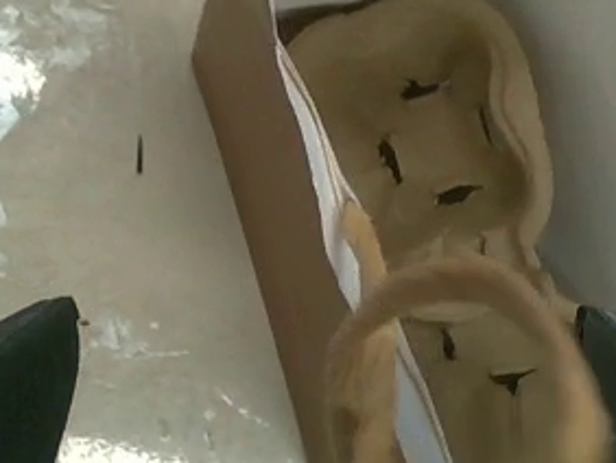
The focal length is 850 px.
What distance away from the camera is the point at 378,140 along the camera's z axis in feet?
1.087

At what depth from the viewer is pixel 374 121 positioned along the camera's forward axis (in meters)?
0.331

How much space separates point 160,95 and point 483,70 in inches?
6.32

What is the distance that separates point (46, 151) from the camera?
14.75 inches

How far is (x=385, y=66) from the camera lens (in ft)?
1.024

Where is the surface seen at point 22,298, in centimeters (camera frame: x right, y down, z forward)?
(-12.1, 2.8, 37.5)

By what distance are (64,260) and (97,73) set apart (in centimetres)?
8.3

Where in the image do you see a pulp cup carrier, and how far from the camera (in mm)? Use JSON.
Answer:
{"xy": [442, 134], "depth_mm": 313}

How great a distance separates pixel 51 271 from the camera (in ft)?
1.238

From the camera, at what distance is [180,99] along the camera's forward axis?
1.276 feet

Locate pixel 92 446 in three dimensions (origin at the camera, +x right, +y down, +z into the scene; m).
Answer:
(-0.093, 0.093, 0.386)

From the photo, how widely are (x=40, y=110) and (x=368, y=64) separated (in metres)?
0.150

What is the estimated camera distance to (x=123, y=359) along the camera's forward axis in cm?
38.8

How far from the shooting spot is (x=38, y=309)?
5.43 inches
